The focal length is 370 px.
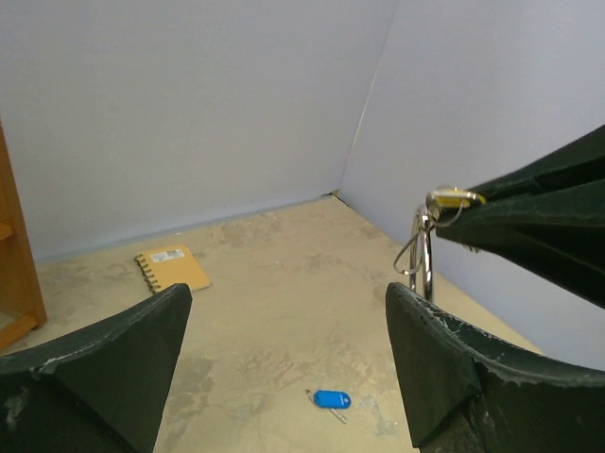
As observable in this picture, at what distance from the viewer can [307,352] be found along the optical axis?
0.52m

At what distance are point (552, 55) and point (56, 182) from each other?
76.7 centimetres

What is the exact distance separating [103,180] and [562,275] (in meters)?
0.59

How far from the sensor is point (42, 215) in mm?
531

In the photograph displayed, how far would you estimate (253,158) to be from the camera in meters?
0.73

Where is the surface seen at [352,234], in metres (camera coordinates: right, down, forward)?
(0.097, 0.010, 0.796)

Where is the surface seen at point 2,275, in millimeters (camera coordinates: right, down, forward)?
(-344, 51, 410)

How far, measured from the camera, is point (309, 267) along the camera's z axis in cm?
66.9

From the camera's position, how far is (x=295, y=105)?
0.72 m

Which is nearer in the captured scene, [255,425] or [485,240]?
[485,240]

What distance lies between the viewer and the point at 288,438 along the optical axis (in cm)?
41.2

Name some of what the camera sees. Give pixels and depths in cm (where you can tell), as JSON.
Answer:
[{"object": "blue-headed key", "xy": [331, 399], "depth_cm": 45.7}, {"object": "keyring", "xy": [424, 253]}]

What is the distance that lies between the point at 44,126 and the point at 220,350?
0.37 m

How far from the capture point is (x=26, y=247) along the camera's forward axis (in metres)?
0.38

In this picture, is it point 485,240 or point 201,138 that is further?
point 201,138

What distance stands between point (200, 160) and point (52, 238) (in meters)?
0.26

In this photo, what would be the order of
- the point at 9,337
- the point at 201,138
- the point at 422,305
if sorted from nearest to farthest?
the point at 422,305 < the point at 9,337 < the point at 201,138

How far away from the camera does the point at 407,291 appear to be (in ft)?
0.43
